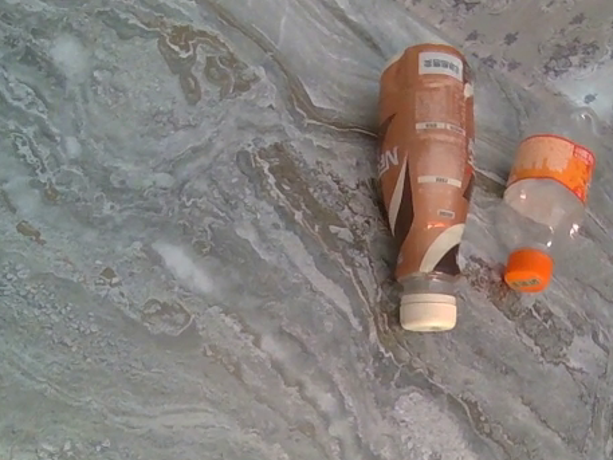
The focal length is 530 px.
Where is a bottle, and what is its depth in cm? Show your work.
Pixel: (427, 90)
Endpoints: (426, 44), (426, 330)
Span in the image = 330 - 44 = 286 px
Actual span ≈ 16.5 cm
Depth = focal length · actual span / span in the image = 530 · 16.5 / 286 = 30.6 cm
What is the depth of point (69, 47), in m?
0.242
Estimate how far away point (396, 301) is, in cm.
31.7
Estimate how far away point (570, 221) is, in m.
0.370
